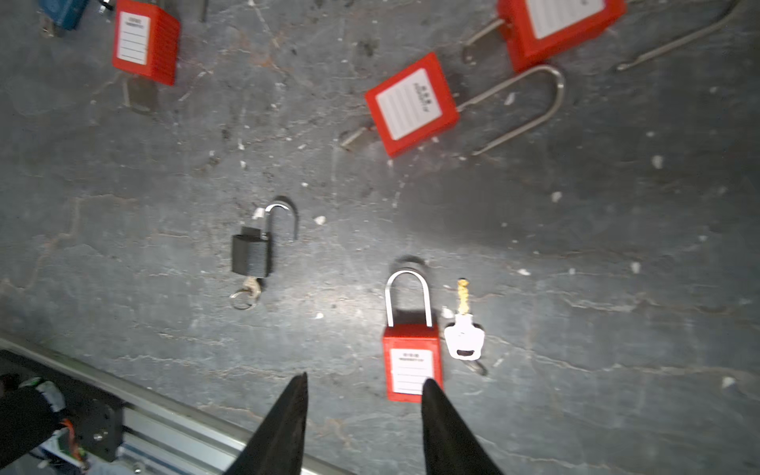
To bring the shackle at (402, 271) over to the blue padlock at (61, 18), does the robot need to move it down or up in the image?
Up

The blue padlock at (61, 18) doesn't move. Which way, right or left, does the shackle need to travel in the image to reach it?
Left

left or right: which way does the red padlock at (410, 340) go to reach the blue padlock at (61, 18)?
Left

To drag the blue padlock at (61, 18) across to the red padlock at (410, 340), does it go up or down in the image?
Down

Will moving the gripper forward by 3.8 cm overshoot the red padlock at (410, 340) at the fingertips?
No

